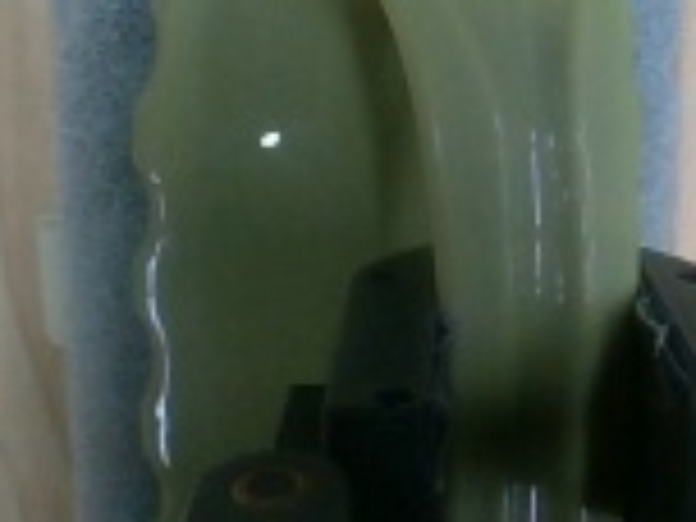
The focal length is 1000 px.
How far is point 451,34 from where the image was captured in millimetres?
92

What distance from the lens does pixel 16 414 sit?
14.6cm

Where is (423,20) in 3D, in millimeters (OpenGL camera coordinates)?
(7, 22, -92)

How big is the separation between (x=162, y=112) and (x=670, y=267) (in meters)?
0.055

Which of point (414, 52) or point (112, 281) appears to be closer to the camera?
point (414, 52)

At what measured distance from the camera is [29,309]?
0.472 ft

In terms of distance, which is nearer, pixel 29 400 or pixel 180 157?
pixel 180 157

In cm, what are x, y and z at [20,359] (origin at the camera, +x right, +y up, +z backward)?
(-4.6, -1.4, -14.5)

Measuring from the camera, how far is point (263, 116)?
10.5 cm

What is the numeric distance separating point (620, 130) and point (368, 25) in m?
0.027

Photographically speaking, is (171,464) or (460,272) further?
(171,464)

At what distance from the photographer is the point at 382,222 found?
10.7 cm

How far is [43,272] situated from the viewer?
14.4cm

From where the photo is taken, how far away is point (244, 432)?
0.118 m

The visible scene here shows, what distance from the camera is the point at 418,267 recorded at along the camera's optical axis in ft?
0.326

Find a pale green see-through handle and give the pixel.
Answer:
(377, 38)

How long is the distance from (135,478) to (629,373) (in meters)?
0.065
